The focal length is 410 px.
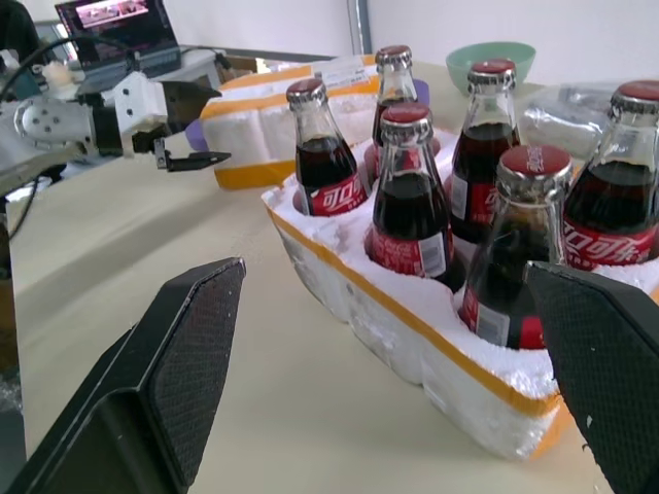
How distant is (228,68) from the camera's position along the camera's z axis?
1.32 meters

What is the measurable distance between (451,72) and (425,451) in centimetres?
53.2

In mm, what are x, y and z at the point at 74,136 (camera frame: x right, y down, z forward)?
(-246, -107, 391)

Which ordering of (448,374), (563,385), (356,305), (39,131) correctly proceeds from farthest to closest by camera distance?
(39,131), (356,305), (448,374), (563,385)

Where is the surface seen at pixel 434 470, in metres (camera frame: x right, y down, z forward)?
(0.066, 0.137, 0.244)

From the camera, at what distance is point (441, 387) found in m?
0.24

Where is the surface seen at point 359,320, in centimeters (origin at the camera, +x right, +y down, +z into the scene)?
(2.5, 5.4, 29.3)

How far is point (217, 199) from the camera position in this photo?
0.54 m

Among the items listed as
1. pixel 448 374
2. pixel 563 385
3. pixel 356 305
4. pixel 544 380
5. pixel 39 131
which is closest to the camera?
pixel 563 385

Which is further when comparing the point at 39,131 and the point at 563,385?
the point at 39,131

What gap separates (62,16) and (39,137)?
1151 mm

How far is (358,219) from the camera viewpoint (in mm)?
287

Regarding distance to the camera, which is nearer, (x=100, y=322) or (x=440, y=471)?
(x=440, y=471)

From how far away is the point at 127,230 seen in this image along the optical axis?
0.52 metres

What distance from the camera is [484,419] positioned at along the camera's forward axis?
0.22 metres

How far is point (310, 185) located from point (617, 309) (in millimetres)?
240

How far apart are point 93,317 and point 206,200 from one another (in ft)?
0.68

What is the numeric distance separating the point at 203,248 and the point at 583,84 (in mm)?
501

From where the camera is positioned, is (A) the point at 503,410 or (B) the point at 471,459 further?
(B) the point at 471,459

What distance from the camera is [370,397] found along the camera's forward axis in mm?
288

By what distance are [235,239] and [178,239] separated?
0.07 metres

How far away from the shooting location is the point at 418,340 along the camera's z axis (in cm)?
23.0

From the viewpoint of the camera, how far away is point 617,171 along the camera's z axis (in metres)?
0.20
